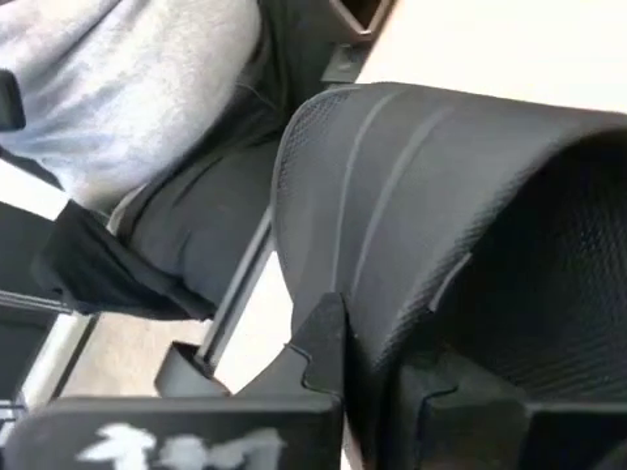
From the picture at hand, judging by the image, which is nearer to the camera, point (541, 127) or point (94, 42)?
point (541, 127)

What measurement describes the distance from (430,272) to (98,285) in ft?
2.204

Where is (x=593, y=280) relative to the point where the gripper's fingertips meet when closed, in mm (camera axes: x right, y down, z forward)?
(64, -7, 1)

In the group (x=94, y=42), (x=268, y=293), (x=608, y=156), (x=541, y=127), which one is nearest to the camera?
(x=541, y=127)

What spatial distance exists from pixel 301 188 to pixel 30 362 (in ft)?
8.543

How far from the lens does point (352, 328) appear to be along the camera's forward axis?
0.292 ft

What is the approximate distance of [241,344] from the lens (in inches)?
8.07

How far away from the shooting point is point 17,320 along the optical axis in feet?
6.851

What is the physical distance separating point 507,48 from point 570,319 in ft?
0.371

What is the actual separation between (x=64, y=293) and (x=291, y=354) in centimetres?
67.5

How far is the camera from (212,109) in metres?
0.614

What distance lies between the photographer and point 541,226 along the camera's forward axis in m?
0.114

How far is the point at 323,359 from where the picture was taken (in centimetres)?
6.8

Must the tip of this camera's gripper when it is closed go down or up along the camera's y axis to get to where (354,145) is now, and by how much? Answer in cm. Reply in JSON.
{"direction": "up", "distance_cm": 4.3}

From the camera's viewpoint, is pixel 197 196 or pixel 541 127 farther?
pixel 197 196

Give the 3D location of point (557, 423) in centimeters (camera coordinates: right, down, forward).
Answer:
(2.0, 1.5, 3.4)

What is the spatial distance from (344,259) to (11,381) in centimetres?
267.7

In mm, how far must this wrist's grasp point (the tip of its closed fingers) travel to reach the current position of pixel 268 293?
101

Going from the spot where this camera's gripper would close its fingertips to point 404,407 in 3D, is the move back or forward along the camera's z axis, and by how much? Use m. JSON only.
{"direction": "back", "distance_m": 0.043}

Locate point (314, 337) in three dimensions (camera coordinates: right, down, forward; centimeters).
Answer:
(0.0, 1.9, 7.7)

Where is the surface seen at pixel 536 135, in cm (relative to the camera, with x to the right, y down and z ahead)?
(3.7, -1.7, 7.1)

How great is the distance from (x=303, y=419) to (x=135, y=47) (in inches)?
24.44

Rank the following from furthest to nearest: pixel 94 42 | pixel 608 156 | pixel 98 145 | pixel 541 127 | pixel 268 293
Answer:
pixel 98 145
pixel 94 42
pixel 268 293
pixel 608 156
pixel 541 127

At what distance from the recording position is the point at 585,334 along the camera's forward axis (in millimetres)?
112

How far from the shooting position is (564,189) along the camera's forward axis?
10.9cm

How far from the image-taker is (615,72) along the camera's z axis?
142 millimetres

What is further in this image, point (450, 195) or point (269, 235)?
point (269, 235)
